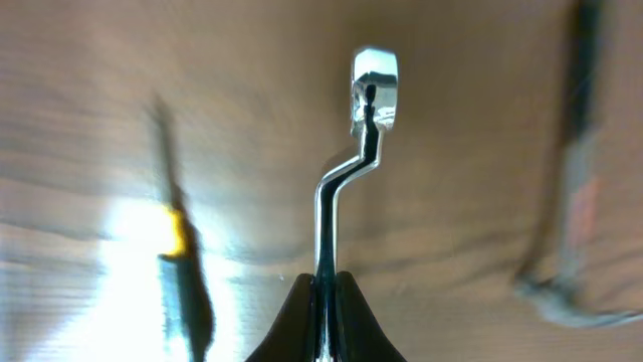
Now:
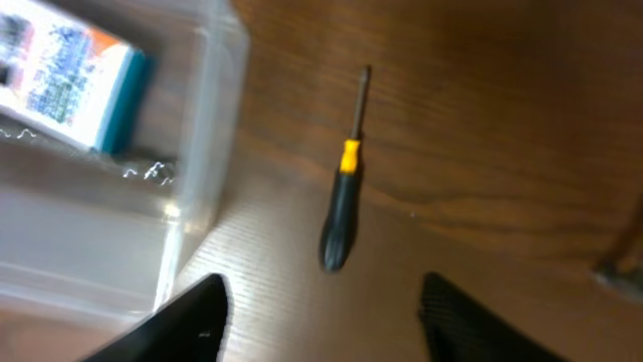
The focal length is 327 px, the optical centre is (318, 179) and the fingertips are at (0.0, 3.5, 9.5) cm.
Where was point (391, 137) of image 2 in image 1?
[222, 189]
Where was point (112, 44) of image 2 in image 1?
out of view
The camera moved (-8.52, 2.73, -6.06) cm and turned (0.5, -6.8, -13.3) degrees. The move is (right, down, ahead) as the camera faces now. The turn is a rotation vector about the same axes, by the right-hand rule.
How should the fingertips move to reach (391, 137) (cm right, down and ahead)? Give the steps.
Match in image 1: (222, 189)
Lens distortion: small
Without the rotation = (222, 189) rotated by (-0.5, 6.8, 13.3) degrees = (263, 174)
Parallax in x = 263 - 391 = -128 px
Pixels from centre = 263 - 318 = -55 px
Depth = (focal length × move right - pixels from centre × move ahead) / parallax = (327 × (-8.52) - (-55) × (-6.06)) / (-128) = (-2786.04 - 333.3) / (-128) = -3119.34 / (-128) = 24.4 cm
Right of the camera = (x - centre x) × depth / focal length = (391 - 318) × 24.4 / 327 = 5.4 cm
Down from the camera = (y - centre y) × depth / focal length = (137 - 179) × 24.4 / 327 = -3.1 cm
Offset = (right, down, depth) - fingertips = (5.4, -3.1, 24.4) - (0.0, 3.5, 9.5) = (5.4, -6.6, 14.9) cm
Would the fingertips close on that exact spot? no
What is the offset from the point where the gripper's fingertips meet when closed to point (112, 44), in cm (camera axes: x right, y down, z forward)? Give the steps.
Match in image 1: out of view, so can't triangulate
Depth ≈ 21.3 cm
Right of the camera ≈ -13.6 cm
Down from the camera ≈ -8.9 cm
Offset = (right, down, depth) - fingertips = (-13.6, -8.9, 21.3) - (0.0, 3.5, 9.5) = (-13.6, -12.4, 11.8) cm
Would the fingertips close on that exact spot? no
